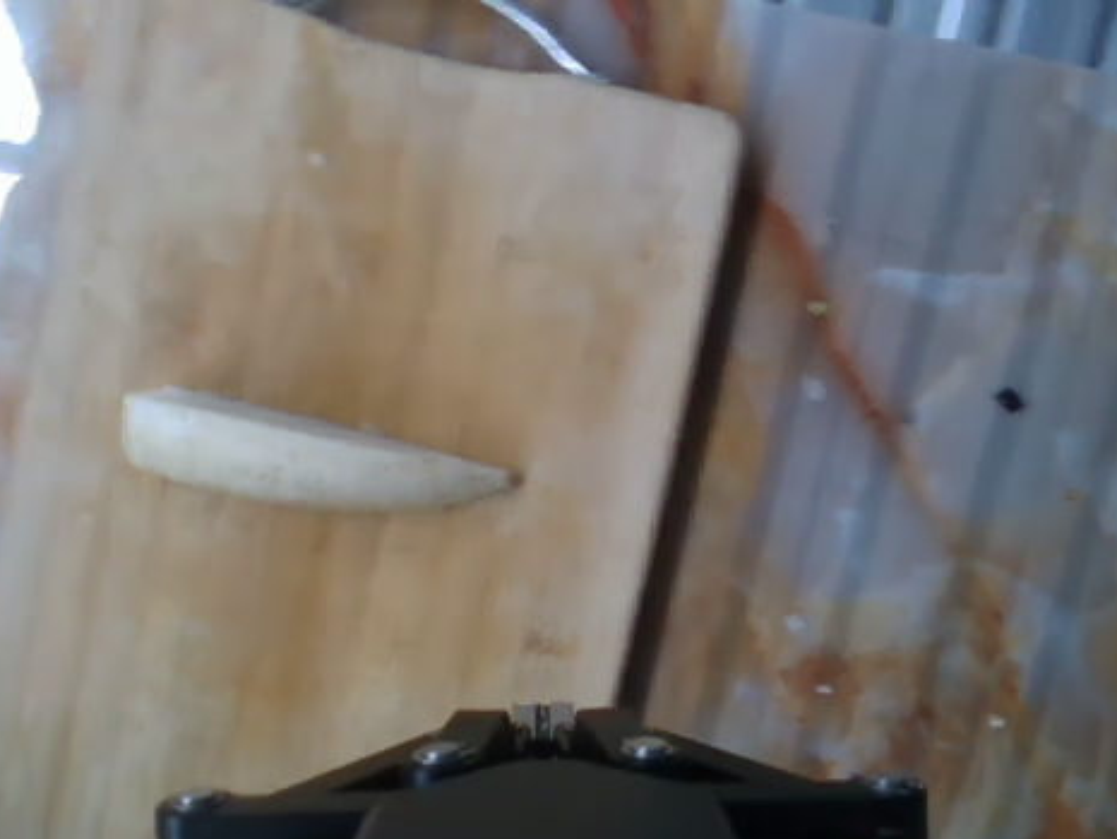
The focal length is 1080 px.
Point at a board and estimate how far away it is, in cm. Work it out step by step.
Location: (390, 239)
Edges: (24, 414), (655, 515)
Size in the image = √((655 - 24)² + (515 - 414)²) = 639 px
True size ≈ 23.7 cm
Distance from the camera = focal length × true size / size in the image = 1080 × 23.7 / 639 = 40.1 cm
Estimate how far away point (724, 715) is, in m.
0.43
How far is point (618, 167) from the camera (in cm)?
39.3
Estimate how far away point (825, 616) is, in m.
0.42
